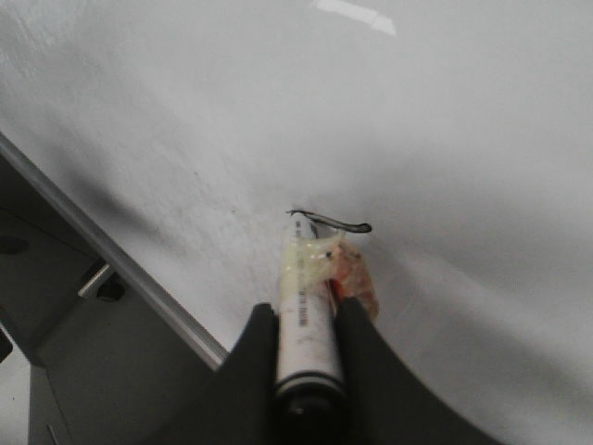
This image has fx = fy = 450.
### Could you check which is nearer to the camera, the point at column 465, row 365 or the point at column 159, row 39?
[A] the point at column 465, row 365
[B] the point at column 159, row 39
[A] the point at column 465, row 365

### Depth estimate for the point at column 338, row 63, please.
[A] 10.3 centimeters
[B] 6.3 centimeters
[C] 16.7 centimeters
[C] 16.7 centimeters

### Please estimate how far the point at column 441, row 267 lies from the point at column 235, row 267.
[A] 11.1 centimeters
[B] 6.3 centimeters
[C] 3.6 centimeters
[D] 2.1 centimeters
[A] 11.1 centimeters

